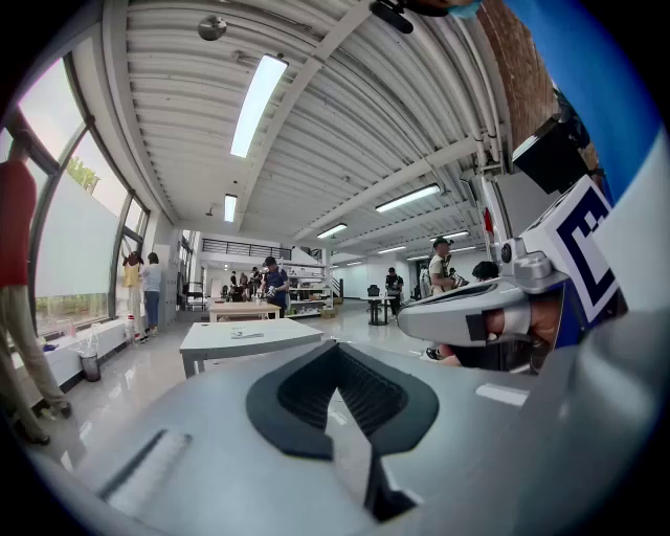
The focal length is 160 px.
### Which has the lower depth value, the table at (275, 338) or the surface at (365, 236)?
The table at (275, 338) is closest.

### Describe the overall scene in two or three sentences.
A fisheye view shows a large, bright indoor workspace with a white corrugated ceiling, long ceiling lights and tall windows on the left. Several people are standing around the room, some of them near tables and shelves. Part of a gripper device fills the foreground, with a black-and-white square marker on the right.

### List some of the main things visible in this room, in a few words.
Tables, people, windows, ceiling lights, shelves, a trash bin

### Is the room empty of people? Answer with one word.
No

